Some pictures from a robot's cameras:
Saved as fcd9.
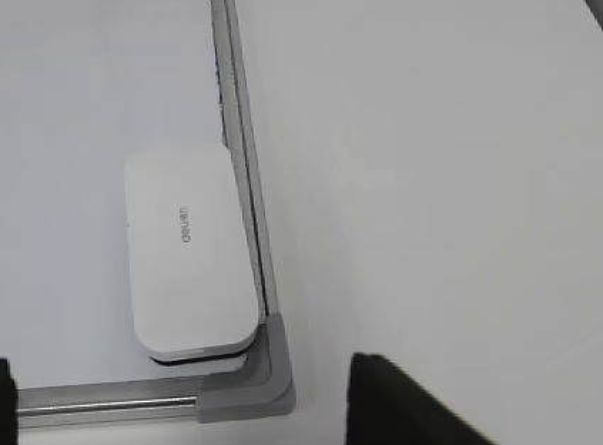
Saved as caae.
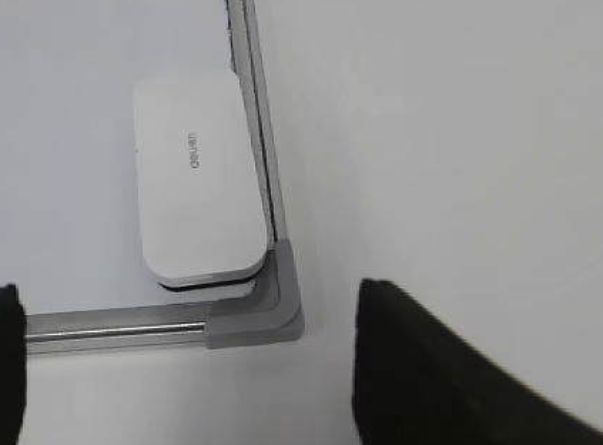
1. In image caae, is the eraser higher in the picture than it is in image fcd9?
Yes.
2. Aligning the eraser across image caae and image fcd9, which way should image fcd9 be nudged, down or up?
Up.
